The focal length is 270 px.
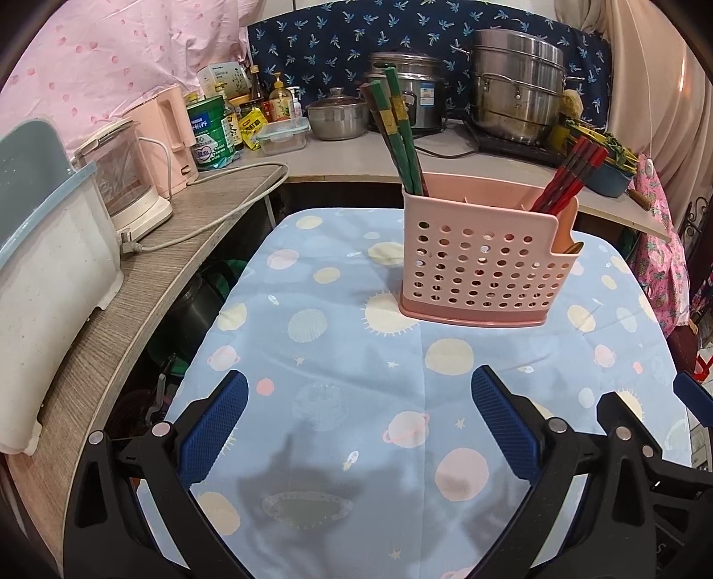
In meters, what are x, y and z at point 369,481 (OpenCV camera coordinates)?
(0.010, 0.158, 0.185)

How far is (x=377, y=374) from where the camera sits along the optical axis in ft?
0.841

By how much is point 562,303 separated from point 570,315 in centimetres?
2.1

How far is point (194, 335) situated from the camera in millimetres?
483

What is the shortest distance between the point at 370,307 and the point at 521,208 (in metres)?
0.203

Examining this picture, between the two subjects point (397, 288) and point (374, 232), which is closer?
point (397, 288)

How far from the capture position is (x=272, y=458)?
20.2 centimetres

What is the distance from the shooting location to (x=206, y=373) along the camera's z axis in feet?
0.866

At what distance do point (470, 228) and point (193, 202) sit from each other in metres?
0.483

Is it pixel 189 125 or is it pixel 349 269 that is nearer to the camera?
pixel 349 269

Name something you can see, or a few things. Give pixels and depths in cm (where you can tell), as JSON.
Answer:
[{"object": "kettle", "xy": [129, 178]}, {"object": "white tub", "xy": [40, 285]}, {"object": "pink perforated utensil holder", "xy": [484, 272], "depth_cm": 23.7}, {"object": "cord", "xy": [214, 223]}, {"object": "blue planet-print tablecloth", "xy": [357, 356], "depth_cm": 27.2}]

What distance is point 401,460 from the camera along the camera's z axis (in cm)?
19.6

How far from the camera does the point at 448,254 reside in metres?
0.236

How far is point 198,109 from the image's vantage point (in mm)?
494

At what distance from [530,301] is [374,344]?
176mm

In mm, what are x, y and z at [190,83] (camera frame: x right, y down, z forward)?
(-554, -684, 586)

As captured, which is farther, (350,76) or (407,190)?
(350,76)

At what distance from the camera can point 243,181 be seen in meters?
0.473
